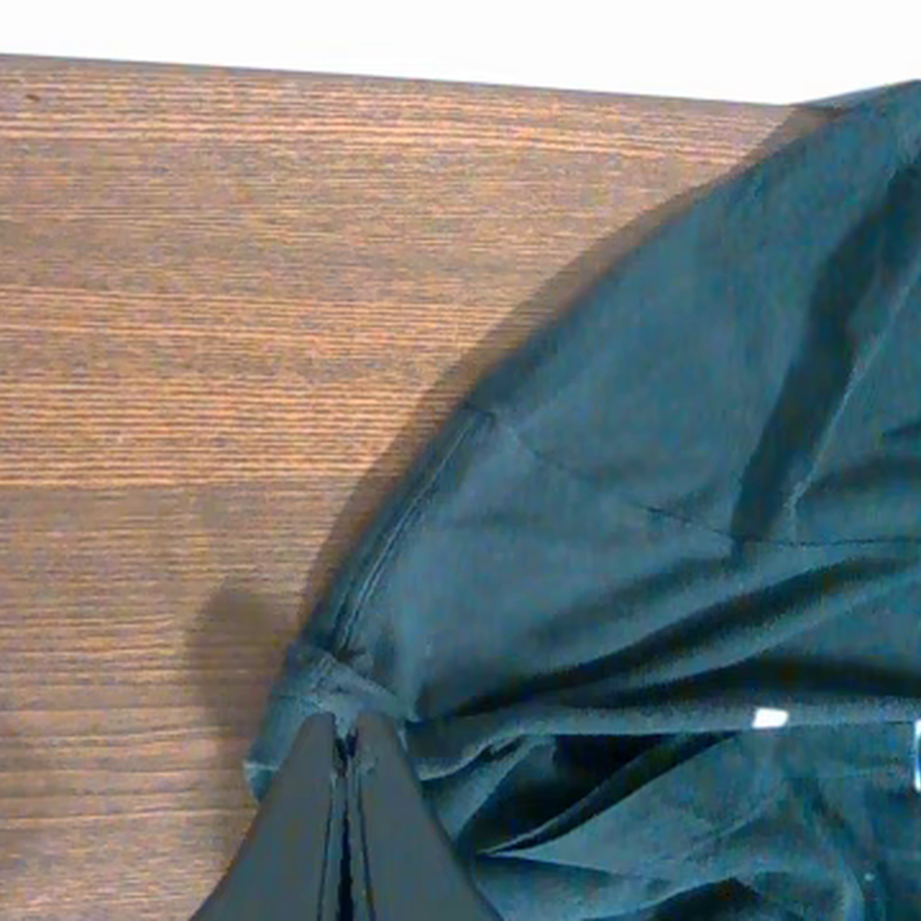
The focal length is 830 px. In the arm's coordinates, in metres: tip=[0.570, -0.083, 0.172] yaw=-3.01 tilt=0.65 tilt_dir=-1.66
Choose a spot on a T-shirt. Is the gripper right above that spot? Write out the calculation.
T-shirt: pixel (743, 612)
Spot straight below the gripper: (263, 661)
Error right in the picture ≈ 0.169 m
Error up in the picture ≈ 0.016 m
Picture right, in the arm's axes = (cos(yaw), sin(yaw)) = (cos(-3.01), sin(-3.01)) = (-0.991, -0.131)
Picture up, in the arm's axes = (-sin(yaw), cos(yaw)) = (0.131, -0.991)
Move = error right · picture right + error up · picture up = 0.169 · (-0.991, -0.131) + 0.016 · (0.131, -0.991) = (-0.165, -0.038) m
New position = tip + move = (0.570, -0.083) + (-0.165, -0.038) = (0.405, -0.121) m
Length of the move = √((-0.165)² + (-0.038)²) = 0.169 m
Lined up (within 0.02 m)? 0.169 ≥ 0.02, so no
